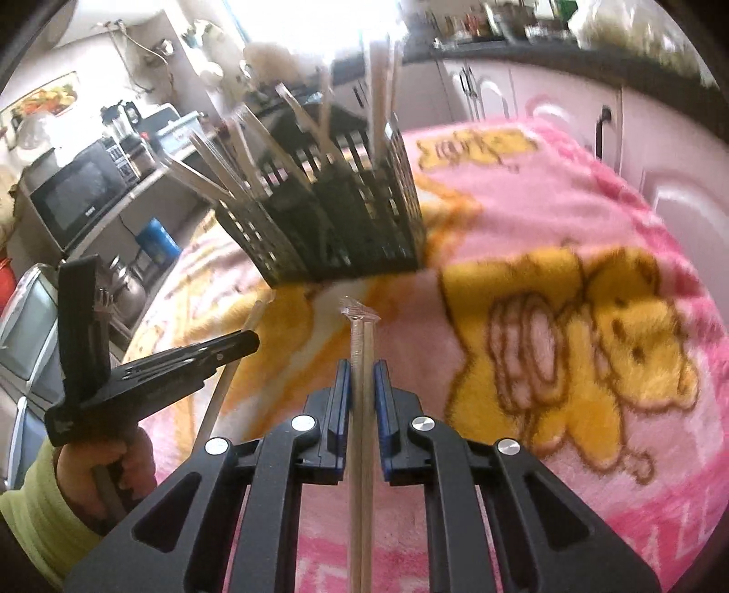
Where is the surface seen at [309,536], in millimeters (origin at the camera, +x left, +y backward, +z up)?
(34, -128, -149)

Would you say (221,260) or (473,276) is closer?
(473,276)

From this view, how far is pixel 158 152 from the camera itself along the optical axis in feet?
2.973

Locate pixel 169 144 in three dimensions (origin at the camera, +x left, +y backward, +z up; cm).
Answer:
(95.1, -96.9, 76.5)

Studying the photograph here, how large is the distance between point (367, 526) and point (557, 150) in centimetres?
49.6

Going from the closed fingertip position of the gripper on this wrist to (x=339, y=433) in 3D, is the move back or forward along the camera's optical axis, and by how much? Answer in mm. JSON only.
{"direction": "back", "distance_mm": 53}

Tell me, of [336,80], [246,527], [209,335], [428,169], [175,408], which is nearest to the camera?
[246,527]

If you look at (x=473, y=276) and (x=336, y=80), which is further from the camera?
(x=336, y=80)

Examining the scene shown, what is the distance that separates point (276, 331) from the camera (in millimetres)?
255

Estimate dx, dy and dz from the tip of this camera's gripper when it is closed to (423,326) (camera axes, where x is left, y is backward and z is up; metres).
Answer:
(-0.044, -0.076, 0.017)

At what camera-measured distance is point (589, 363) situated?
0.447 feet

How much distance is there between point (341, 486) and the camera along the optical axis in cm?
14.8

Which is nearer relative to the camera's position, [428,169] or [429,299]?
[429,299]

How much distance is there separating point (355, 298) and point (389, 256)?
0.047 metres

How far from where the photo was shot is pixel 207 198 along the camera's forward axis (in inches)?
8.90

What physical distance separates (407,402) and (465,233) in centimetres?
20.8

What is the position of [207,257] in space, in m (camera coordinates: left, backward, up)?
(0.271, -0.434, 0.076)

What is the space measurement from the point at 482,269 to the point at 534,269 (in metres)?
0.042

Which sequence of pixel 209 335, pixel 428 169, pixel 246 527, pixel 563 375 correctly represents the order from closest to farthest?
pixel 246 527
pixel 563 375
pixel 209 335
pixel 428 169

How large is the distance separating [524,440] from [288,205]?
238 millimetres

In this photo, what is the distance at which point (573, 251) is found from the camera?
17.3cm

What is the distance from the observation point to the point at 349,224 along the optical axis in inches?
8.67

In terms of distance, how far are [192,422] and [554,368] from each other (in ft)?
1.017

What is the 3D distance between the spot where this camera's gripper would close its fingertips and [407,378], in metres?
0.064

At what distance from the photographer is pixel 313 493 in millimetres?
149

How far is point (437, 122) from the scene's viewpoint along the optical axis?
124.1 cm

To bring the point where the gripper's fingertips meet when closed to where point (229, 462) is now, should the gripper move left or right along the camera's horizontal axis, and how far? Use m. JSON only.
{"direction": "left", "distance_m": 0.037}
